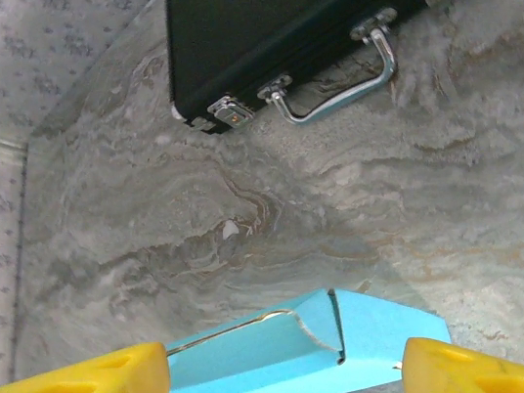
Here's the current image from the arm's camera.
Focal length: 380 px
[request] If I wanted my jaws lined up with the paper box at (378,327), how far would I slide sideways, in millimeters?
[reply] About 41 millimeters right.
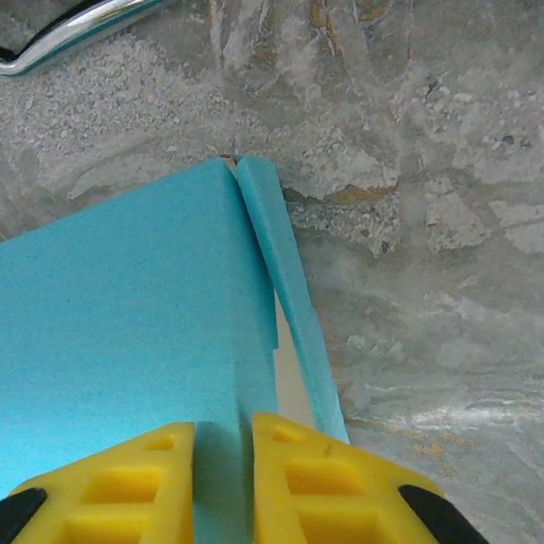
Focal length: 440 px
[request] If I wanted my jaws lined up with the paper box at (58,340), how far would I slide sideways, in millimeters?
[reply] About 48 millimeters left.
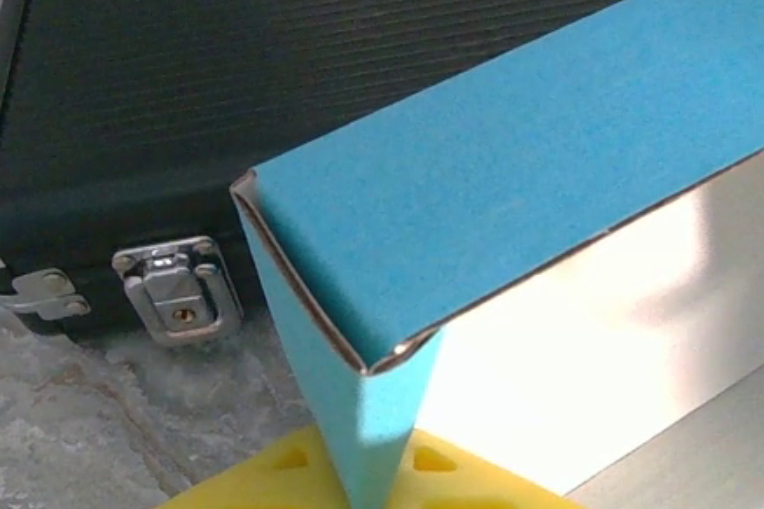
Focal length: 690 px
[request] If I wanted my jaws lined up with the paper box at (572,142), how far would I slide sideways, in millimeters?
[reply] About 21 millimeters right.
